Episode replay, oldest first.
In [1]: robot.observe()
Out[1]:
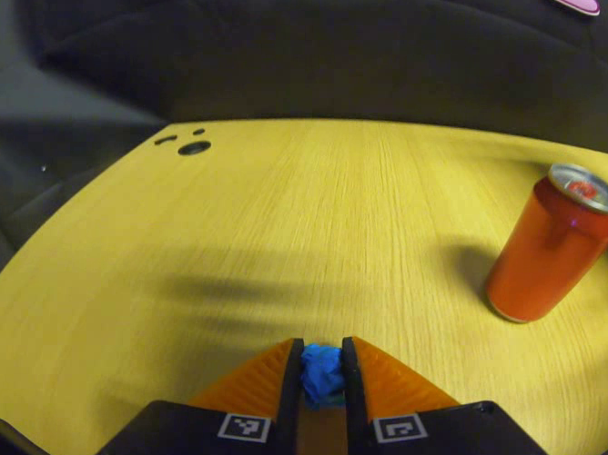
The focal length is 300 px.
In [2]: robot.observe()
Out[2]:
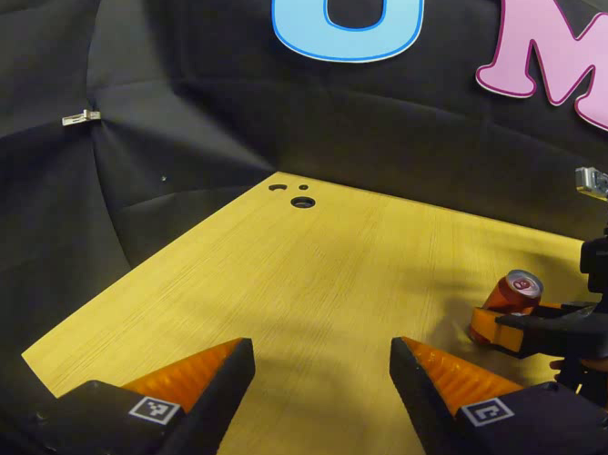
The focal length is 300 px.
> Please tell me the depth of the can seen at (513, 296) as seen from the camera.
256 mm
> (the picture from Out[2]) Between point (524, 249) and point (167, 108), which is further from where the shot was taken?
point (167, 108)
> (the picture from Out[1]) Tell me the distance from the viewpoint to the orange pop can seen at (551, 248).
116 mm
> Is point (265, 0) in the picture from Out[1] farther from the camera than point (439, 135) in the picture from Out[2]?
no
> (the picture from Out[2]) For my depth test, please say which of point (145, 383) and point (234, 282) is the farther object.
point (234, 282)
